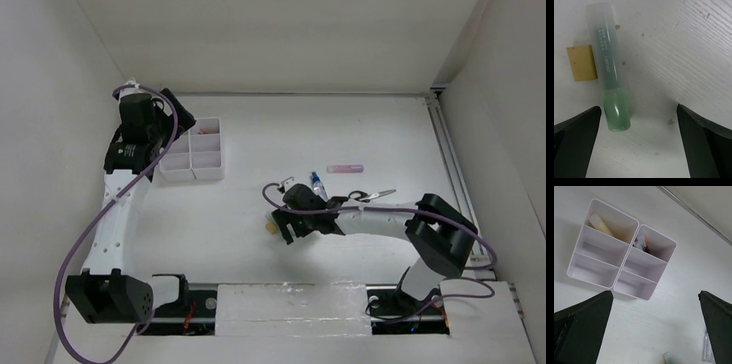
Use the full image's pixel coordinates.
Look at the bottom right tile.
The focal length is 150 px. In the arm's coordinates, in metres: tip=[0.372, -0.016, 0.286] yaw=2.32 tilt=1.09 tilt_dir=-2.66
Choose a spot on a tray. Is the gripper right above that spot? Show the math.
Tray: pixel (621, 249)
Going straight down, the gripper lands at: (611, 296)
Offset right in the image ≈ 0.005 m
Offset up in the image ≈ 0.110 m
Image right, in the arm's axes = (cos(yaw), sin(yaw)) = (cos(2.32), sin(2.32)) = (-0.681, 0.732)
Image up, in the arm's axes = (-sin(yaw), cos(yaw)) = (-0.732, -0.681)
Move = offset right · image right + offset up · image up = 0.005 · (-0.681, 0.732) + 0.110 · (-0.732, -0.681) = (-0.084, -0.071) m
New position = tip + move = (0.372, -0.016) + (-0.084, -0.071) = (0.288, -0.087) m
Length of the move = √((-0.084)² + (-0.071)²) = 0.110 m
Lined up (within 0.02 m)? 0.110 ≥ 0.02, so no
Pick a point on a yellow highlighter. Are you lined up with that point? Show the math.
Yellow highlighter: pixel (600, 225)
Going straight down, the gripper lands at: (611, 296)
Offset right in the image ≈ -0.044 m
Offset up in the image ≈ 0.151 m
Image right, in the arm's axes = (cos(yaw), sin(yaw)) = (cos(2.32), sin(2.32)) = (-0.681, 0.732)
Image up, in the arm's axes = (-sin(yaw), cos(yaw)) = (-0.732, -0.681)
Move = offset right · image right + offset up · image up = -0.044 · (-0.681, 0.732) + 0.151 · (-0.732, -0.681) = (-0.081, -0.135) m
New position = tip + move = (0.372, -0.016) + (-0.081, -0.135) = (0.291, -0.151) m
Length of the move = √((-0.081)² + (-0.135)²) = 0.157 m
Lined up (within 0.02 m)? 0.157 ≥ 0.02, so no
